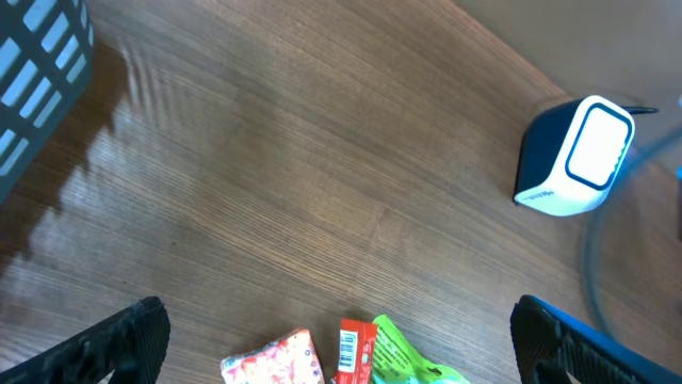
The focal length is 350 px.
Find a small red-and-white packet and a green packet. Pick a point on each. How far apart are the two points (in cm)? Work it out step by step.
Small red-and-white packet: pixel (358, 331), depth ≈ 30.9 cm
Green packet: pixel (401, 367), depth ≈ 32.1 cm
Difference in the image plane ≈ 5.6 cm
Depth difference = 32.1 - 30.9 = 1.2 cm
Straight-line distance = √(difference in the image plane² + depth difference²) = √(5.6² + 1.2²) = 5.7 cm
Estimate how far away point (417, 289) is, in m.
0.360
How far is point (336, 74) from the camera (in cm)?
36.2
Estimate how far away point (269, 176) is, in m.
0.322
